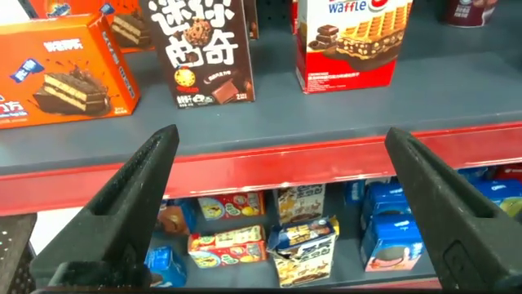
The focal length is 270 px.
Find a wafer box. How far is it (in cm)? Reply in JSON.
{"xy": [351, 31], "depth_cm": 25.7}
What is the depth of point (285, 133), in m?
0.259
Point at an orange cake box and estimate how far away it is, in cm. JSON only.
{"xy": [68, 82], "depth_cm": 27.4}
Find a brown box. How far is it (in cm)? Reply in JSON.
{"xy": [200, 39], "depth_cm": 25.0}
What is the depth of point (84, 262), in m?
0.063
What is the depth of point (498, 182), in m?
0.524
